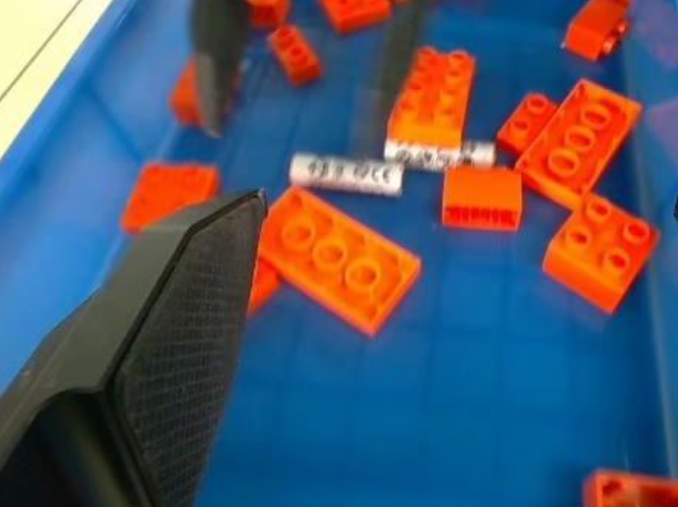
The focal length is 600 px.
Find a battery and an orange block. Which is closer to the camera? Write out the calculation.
Battery: pixel (312, 170), depth ≈ 23.0 cm
Orange block: pixel (332, 257), depth ≈ 20.7 cm
Depths: 20.7 < 23.0
Closer: orange block
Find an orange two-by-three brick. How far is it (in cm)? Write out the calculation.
Location: (598, 252)
Opposite edges: (574, 289), (624, 211)
Apparent span = √((624 - 574)² + (289 - 211)²) = 93 px
True span ≈ 3.3 cm
Distance from the camera = focal length · true span / apparent span = 600 · 3.3 / 93 = 21.3 cm
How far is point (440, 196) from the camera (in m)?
0.234
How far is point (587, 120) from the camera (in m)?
0.251
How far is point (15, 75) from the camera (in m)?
0.287
